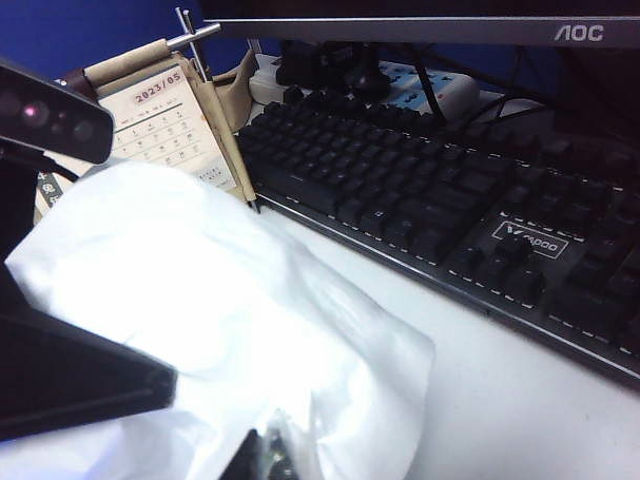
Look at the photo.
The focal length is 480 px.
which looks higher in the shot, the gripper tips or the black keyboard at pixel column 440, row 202 the black keyboard at pixel column 440, row 202
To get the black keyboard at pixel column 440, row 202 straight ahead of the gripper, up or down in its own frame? down
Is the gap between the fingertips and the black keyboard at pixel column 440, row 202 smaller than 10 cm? no
